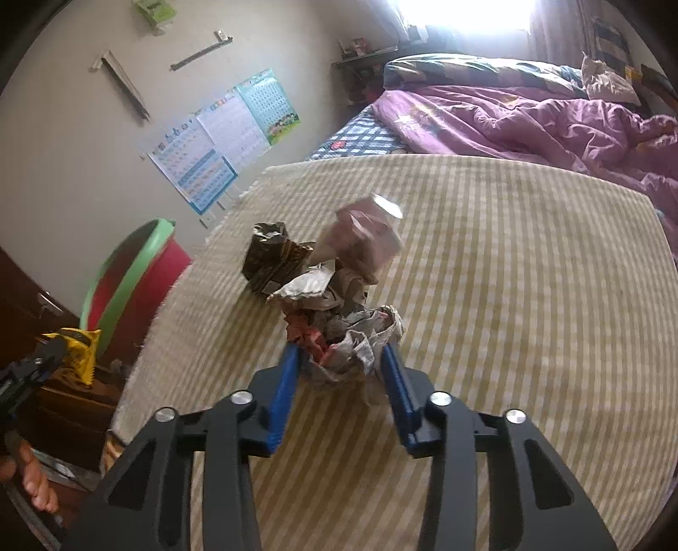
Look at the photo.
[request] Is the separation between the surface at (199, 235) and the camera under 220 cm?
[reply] Yep.
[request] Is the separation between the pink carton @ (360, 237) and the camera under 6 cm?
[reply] Nope.
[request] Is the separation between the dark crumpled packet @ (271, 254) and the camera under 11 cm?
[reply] Nope.
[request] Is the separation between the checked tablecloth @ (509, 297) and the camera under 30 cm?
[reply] Yep.
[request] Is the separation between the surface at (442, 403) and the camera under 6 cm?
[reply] Nope.
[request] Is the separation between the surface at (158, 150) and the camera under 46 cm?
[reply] Nope.
